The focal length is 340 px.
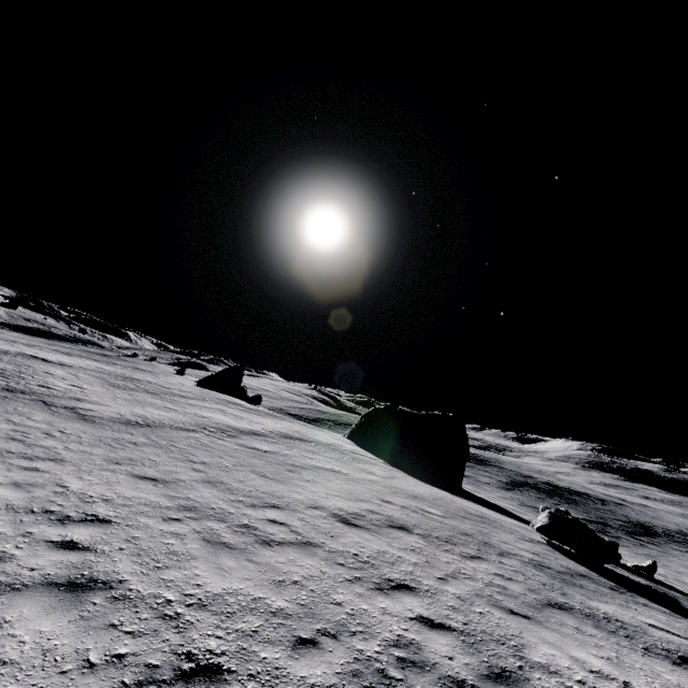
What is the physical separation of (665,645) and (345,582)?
7017 millimetres

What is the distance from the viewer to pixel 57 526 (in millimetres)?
5859

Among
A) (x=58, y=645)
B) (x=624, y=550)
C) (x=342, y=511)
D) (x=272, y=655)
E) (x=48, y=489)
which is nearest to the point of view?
(x=58, y=645)

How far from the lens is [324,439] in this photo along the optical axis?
28.3m

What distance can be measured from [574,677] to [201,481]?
920 cm

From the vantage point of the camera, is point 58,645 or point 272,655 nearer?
point 58,645

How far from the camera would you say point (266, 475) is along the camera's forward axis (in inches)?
490

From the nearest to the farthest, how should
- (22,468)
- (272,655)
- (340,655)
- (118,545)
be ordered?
(272,655)
(340,655)
(118,545)
(22,468)

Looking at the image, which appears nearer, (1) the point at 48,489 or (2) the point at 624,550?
(1) the point at 48,489

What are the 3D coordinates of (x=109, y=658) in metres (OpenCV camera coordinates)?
(-2.41, 3.23, 3.53)

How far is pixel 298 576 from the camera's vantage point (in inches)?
238

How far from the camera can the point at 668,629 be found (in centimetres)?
810

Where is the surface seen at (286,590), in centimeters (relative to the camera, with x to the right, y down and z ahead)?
(-92, 396, 552)

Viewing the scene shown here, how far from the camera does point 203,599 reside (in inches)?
190

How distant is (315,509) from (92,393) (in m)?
19.5

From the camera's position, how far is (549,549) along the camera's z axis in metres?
12.8

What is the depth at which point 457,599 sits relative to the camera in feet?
21.8

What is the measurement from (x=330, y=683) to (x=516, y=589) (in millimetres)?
6091

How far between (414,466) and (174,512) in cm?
2610

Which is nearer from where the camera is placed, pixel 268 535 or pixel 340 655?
pixel 340 655

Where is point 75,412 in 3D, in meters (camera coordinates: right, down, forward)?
(-12.30, 3.13, 15.77)

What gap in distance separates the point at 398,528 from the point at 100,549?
25.2 feet

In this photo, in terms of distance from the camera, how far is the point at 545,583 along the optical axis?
892cm
